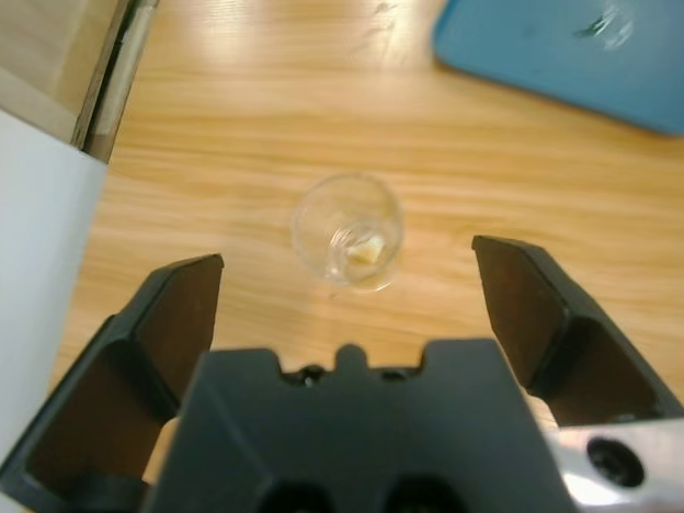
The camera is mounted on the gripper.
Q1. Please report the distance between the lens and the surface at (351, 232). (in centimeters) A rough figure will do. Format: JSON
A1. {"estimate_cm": 30}

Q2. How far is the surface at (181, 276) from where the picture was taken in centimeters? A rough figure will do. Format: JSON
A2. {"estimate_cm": 9}

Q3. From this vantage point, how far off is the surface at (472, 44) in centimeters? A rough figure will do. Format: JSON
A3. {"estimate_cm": 31}

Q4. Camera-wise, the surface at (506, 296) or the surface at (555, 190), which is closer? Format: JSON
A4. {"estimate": "surface at (506, 296)"}

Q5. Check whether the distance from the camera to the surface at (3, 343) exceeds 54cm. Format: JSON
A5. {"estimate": false}

